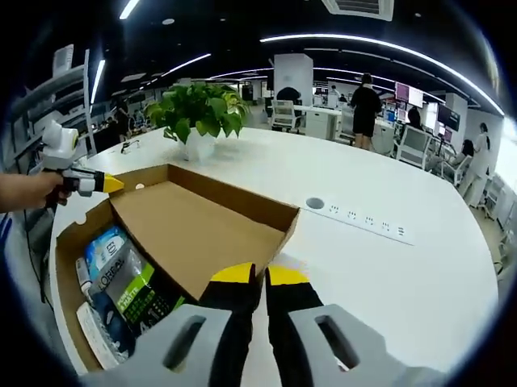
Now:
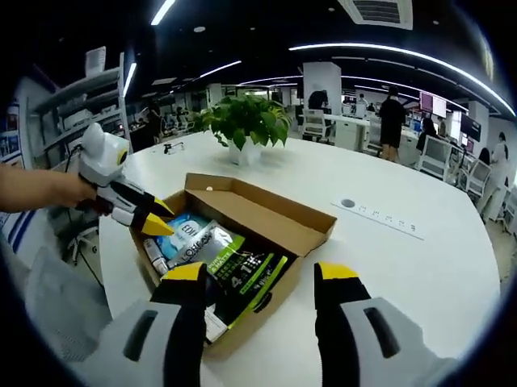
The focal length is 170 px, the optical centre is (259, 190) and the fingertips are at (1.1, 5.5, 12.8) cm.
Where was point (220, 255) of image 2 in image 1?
[128, 290]
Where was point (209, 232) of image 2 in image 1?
[123, 255]
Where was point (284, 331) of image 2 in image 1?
out of view
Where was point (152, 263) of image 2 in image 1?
[81, 287]
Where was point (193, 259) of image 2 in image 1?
[107, 289]
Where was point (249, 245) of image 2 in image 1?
[158, 279]
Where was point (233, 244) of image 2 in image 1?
[143, 275]
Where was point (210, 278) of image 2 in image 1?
[120, 318]
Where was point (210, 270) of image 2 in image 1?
[120, 308]
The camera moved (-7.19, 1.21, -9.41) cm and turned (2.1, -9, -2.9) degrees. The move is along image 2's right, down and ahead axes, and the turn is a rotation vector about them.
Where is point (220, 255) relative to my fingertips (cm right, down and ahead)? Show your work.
Same point in image 1: (128, 290)
Lens distortion: too large to triangulate
Depth: about 23.4 cm
Right of the camera: about -5.8 cm
Down from the camera: about 9.6 cm
From the fingertips = (right, down, depth) - fingertips = (-5.8, 9.6, 23.4) - (1.1, 5.5, 12.8) = (-6.9, 4.1, 10.6) cm
Between the fingers? no
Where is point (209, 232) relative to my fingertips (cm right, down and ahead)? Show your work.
Same point in image 1: (123, 255)
Lens distortion: too large to triangulate
Depth: about 27.7 cm
Right of the camera: about -8.5 cm
Down from the camera: about 7.2 cm
From the fingertips = (right, down, depth) - fingertips = (-8.5, 7.2, 27.7) - (1.1, 5.5, 12.8) = (-9.6, 1.7, 14.9) cm
Between the fingers? no
